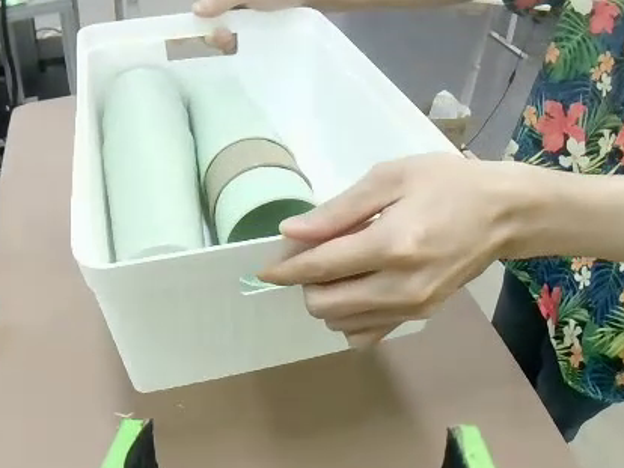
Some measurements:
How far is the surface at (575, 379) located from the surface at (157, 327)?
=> Approximately 0.56 m
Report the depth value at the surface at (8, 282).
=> Approximately 0.62 m
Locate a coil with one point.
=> No coil visible
